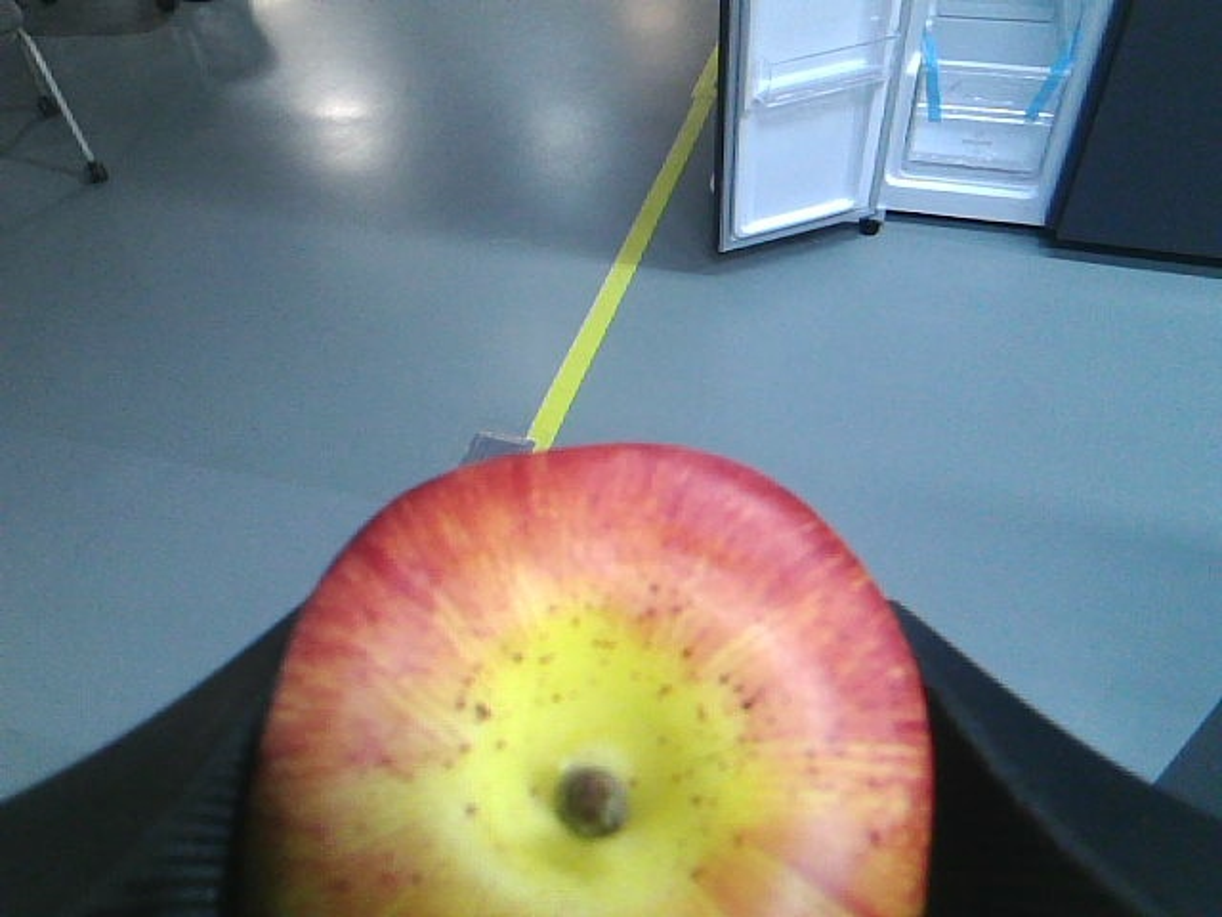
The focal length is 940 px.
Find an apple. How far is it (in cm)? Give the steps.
Position in the image: (596, 679)
Edges: (279, 681), (919, 681)
Span in pixels = 919 - 279 = 640 px
Actual span ~ 6.1 cm
Depth = focal length * actual span / span in pixels = 940 * 6.1 / 640 = 9.0 cm
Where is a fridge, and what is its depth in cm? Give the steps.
Position in the image: (863, 109)
Edges: (718, 126), (1074, 126)
Span in pixels = 1074 - 718 = 356 px
Actual span ~ 75.4 cm
Depth = focal length * actual span / span in pixels = 940 * 75.4 / 356 = 199.1 cm
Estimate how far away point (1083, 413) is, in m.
1.729
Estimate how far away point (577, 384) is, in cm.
187.1
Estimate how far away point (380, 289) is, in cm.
214.6
